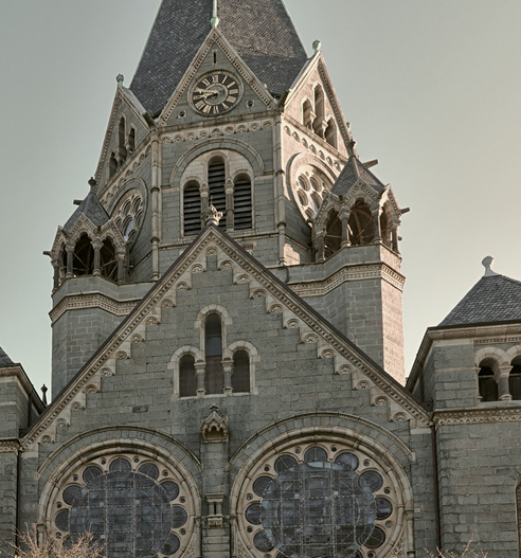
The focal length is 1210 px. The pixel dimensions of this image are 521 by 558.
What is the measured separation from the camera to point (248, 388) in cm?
3791

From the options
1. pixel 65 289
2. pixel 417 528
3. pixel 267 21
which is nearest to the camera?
pixel 417 528

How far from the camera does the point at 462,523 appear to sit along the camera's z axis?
3461 centimetres

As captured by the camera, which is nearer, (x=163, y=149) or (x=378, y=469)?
(x=378, y=469)

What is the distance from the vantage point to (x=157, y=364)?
38538 mm

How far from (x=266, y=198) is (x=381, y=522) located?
51.3 ft

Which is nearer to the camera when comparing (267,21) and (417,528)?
(417,528)

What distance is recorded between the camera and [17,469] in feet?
123

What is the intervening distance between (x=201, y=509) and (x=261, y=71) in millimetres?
21346

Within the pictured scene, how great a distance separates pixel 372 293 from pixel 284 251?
16.0ft

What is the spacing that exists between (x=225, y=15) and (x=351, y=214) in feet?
44.9

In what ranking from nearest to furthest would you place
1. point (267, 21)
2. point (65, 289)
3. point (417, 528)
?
point (417, 528), point (65, 289), point (267, 21)

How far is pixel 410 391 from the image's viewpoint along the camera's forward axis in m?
40.0

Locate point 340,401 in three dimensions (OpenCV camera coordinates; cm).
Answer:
(242, 374, 3710)

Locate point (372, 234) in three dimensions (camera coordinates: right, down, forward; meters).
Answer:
(4.02, -1.60, 44.37)

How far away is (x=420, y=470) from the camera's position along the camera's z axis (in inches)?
1410

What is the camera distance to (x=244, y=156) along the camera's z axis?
4807 centimetres

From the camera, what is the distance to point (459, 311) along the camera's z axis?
125ft

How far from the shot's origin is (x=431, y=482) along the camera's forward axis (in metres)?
35.6

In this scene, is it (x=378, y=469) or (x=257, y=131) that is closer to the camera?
(x=378, y=469)

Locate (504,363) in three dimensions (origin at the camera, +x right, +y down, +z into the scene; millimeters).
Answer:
(7228, 2527, 36614)

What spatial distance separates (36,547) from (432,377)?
12828mm

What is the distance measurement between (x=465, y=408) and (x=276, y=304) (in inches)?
270
